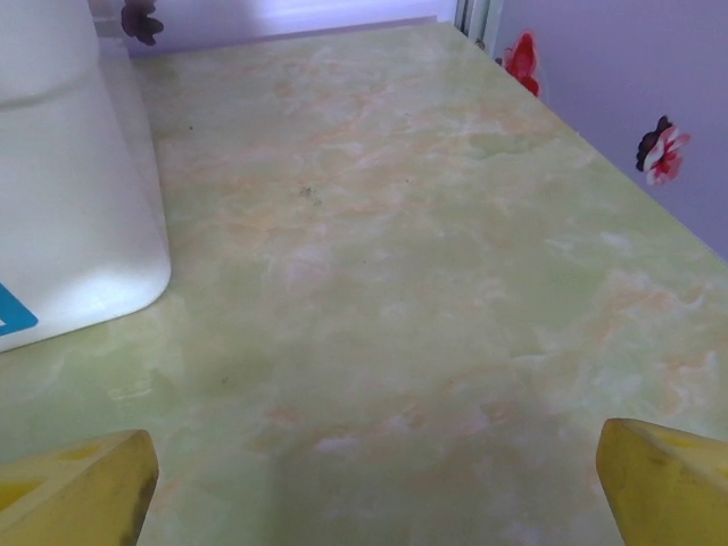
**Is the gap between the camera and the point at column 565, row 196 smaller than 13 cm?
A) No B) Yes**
A) No

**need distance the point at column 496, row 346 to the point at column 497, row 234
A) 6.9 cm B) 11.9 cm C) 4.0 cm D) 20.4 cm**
A) 6.9 cm

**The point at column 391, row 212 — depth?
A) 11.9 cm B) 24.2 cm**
B) 24.2 cm

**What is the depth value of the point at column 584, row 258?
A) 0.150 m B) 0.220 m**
B) 0.220 m

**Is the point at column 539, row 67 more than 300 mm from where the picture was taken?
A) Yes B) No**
A) Yes

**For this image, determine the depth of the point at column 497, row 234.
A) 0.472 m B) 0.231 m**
B) 0.231 m

